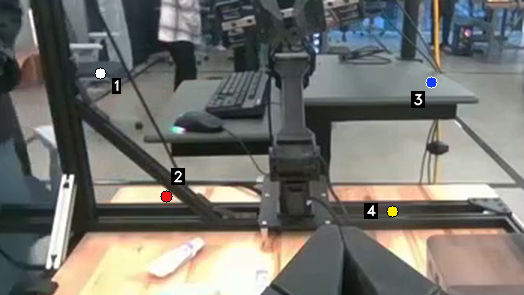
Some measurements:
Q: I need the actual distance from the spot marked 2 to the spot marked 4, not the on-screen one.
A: ~42 centimeters
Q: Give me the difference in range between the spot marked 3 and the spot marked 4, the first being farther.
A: ~38 centimeters
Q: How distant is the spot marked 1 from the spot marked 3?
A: ~308 centimeters
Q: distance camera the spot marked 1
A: ~381 centimeters
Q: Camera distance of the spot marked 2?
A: ~94 centimeters
